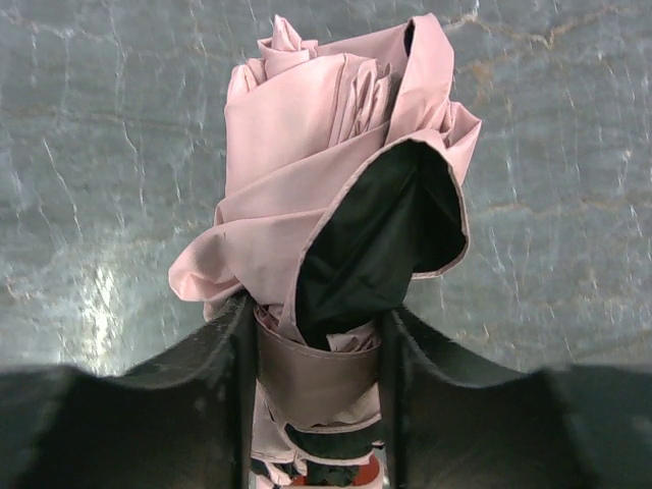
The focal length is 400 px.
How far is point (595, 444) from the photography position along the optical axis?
0.099 ft

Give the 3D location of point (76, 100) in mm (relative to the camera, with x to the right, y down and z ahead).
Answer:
(-100, -59, 159)

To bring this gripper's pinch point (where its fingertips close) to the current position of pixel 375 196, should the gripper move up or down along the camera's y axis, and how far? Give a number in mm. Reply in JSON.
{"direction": "up", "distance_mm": 31}

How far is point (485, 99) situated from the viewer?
0.675 ft

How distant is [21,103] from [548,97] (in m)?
0.249

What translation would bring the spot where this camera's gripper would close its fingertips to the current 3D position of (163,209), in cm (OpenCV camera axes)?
(-6.6, -3.3, 2.0)

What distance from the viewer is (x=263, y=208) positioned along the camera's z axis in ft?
0.380

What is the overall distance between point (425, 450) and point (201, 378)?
39 millimetres

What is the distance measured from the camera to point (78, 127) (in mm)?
160

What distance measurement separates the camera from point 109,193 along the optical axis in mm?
164

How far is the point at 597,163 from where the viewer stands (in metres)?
0.226

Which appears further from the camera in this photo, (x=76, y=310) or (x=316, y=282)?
(x=76, y=310)

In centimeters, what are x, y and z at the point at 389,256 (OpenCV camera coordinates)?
(1.8, 0.3, 10.7)

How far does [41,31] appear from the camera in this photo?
155mm

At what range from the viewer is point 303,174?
0.366 feet

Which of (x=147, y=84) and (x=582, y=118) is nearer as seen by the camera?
(x=147, y=84)

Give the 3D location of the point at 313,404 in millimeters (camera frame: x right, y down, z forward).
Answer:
(-3, 48, 120)

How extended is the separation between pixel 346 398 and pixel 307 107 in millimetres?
87

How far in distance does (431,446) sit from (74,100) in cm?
17.7

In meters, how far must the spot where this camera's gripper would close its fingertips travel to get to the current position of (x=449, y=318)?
0.091

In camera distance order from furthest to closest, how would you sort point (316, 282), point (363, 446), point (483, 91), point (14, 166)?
1. point (483, 91)
2. point (14, 166)
3. point (363, 446)
4. point (316, 282)

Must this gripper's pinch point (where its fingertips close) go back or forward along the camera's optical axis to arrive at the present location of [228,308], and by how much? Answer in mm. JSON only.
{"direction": "back", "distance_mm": 29}

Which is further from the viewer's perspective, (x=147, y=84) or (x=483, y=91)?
(x=483, y=91)

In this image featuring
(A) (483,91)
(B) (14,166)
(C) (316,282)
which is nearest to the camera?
(C) (316,282)

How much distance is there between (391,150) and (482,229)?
5.03 inches

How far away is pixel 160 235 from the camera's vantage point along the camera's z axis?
17.0 centimetres

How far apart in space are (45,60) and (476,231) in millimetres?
207
